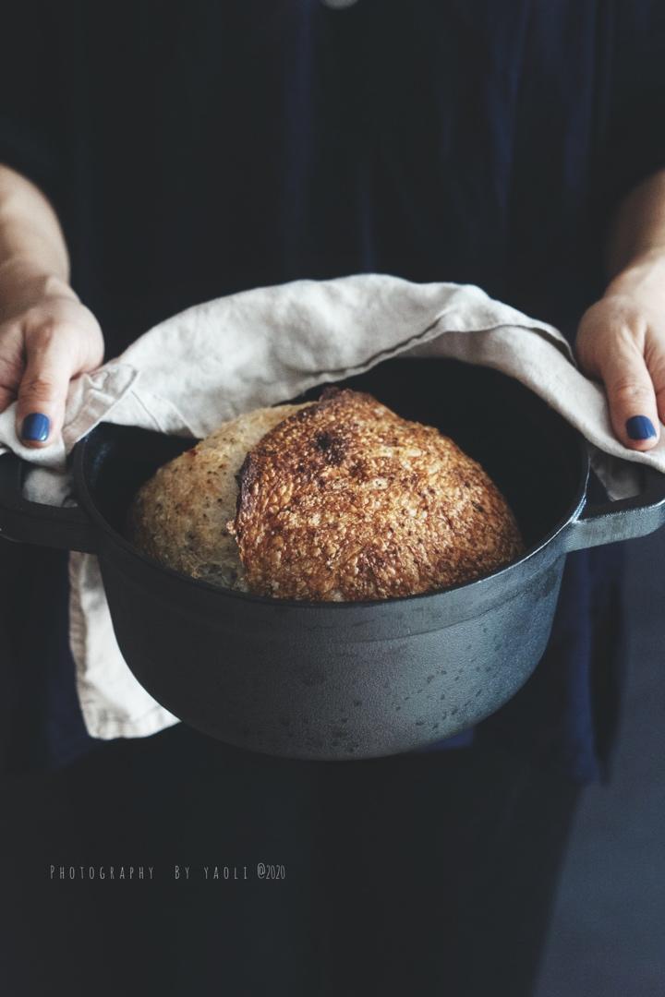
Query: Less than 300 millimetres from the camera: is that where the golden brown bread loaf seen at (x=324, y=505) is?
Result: no
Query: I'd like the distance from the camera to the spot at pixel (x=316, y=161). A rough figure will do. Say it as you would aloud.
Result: eight hundred seventy-six millimetres
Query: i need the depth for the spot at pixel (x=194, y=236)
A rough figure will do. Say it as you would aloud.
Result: nine hundred ten millimetres
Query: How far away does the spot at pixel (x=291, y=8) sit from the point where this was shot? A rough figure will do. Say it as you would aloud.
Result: eight hundred twenty-three millimetres
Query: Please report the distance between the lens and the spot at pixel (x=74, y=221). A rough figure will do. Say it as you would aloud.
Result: nine hundred eleven millimetres
